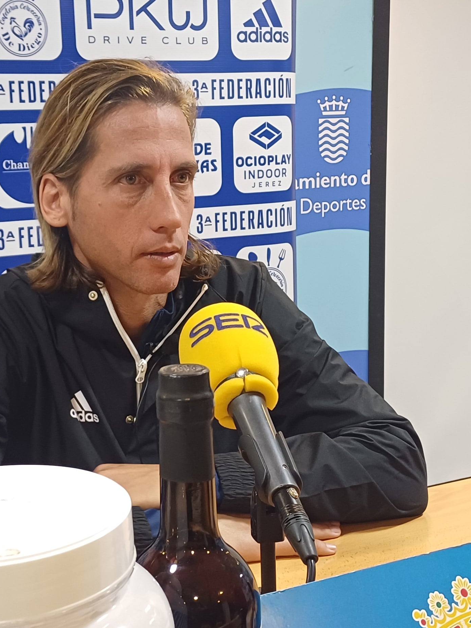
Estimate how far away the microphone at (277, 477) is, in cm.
79.4
